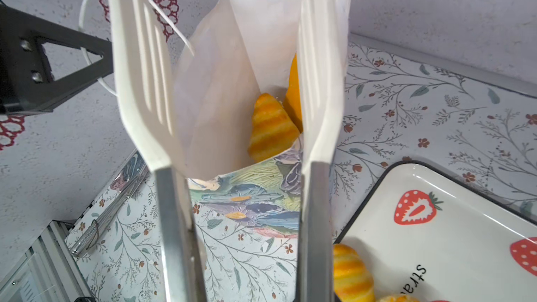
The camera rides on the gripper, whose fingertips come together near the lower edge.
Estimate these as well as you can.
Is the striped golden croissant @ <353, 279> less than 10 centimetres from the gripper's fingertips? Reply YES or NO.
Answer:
NO
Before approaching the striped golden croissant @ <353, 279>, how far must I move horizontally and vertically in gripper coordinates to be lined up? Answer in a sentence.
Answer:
You'd move 12.7 centimetres to the right and 16.7 centimetres down.
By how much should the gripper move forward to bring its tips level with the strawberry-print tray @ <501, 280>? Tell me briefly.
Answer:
Estimated 13.6 centimetres.
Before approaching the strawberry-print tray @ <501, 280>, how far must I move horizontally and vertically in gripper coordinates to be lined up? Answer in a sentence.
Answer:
In the gripper's own frame, pointing the fingers straight at the strawberry-print tray @ <501, 280> calls for a shift of 31.0 centimetres to the right and 16.7 centimetres down.
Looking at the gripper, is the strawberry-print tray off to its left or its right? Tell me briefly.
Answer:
Right for the strawberry-print tray.
